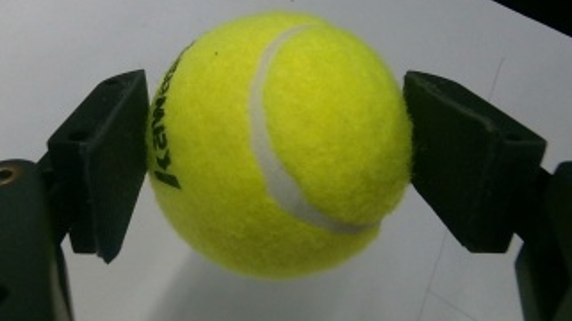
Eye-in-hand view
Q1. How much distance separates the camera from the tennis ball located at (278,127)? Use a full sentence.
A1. In this image, the depth of the tennis ball located at (278,127) is roughly 8.2 cm.

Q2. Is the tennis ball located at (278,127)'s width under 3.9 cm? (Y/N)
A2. N

